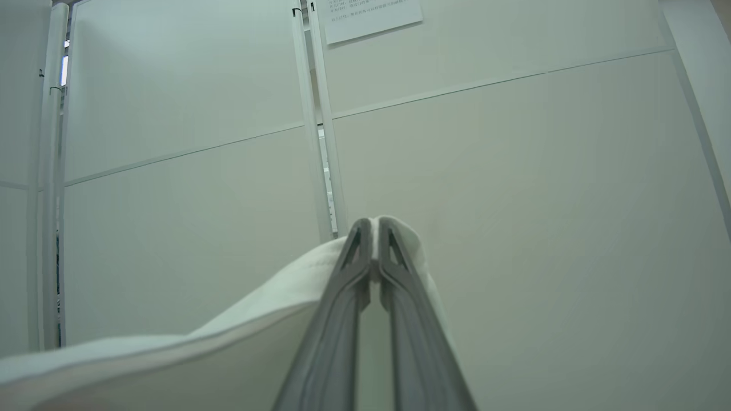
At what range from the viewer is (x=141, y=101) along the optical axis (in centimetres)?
82.7

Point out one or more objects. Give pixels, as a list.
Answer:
- garment [228, 337]

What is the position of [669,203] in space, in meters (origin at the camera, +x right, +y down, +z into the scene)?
(0.598, 0.000, 0.523)

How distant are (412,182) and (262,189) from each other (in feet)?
1.214

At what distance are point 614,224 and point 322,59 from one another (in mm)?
750

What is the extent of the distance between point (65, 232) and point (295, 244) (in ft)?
2.282

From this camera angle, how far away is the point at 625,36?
1.879ft

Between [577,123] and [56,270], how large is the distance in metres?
1.370

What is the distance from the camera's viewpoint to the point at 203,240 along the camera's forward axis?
71.6 centimetres

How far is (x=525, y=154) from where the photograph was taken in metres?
0.585

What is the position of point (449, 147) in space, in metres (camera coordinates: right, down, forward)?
(0.189, -0.125, 0.628)

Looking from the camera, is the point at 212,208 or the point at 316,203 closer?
the point at 316,203

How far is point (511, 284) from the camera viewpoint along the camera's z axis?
554 mm

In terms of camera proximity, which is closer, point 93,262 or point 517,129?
point 517,129

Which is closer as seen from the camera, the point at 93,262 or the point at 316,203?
the point at 316,203

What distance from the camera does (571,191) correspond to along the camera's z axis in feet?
1.829

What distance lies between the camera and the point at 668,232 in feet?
1.701

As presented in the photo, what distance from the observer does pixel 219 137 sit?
2.515 feet
